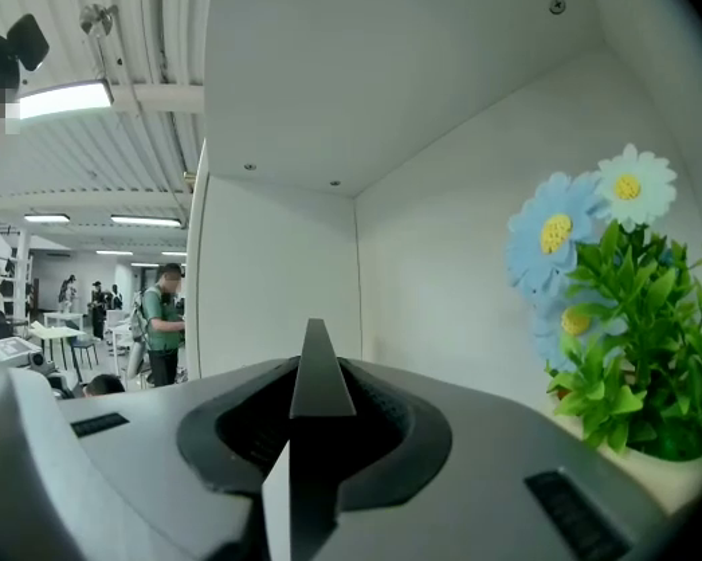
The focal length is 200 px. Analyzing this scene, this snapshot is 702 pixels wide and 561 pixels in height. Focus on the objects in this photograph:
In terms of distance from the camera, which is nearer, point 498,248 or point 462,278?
point 498,248

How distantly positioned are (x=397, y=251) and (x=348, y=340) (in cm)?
15.7

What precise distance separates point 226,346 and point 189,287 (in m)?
0.09

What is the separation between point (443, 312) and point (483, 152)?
0.541ft

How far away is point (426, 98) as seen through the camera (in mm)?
139

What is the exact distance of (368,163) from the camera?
9.46 inches

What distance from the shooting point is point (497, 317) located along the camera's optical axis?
0.17 meters

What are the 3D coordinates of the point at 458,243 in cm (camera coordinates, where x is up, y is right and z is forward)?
(3.6, 11.0, 19.6)

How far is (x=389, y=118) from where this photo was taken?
16.5 centimetres

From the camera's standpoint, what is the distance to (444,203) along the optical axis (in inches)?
8.00

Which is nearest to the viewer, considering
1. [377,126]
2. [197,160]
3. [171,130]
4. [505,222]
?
[505,222]

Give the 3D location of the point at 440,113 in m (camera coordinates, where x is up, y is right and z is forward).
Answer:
(0.158, 0.094, 0.156)

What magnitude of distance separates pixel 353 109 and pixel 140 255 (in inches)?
182.81

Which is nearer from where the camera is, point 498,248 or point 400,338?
point 498,248

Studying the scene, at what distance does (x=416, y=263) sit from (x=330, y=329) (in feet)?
0.52

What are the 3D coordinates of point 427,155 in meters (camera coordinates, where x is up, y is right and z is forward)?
(0.145, 0.094, 0.210)

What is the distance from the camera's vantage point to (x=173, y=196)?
85.86 inches

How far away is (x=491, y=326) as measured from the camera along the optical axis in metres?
0.17

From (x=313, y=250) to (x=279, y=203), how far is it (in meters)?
0.09

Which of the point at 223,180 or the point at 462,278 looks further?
the point at 223,180

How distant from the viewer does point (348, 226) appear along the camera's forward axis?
330 millimetres

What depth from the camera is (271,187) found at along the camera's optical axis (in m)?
0.26

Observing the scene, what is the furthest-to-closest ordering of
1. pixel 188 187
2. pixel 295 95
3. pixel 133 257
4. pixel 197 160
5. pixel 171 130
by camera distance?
pixel 133 257 → pixel 188 187 → pixel 197 160 → pixel 171 130 → pixel 295 95
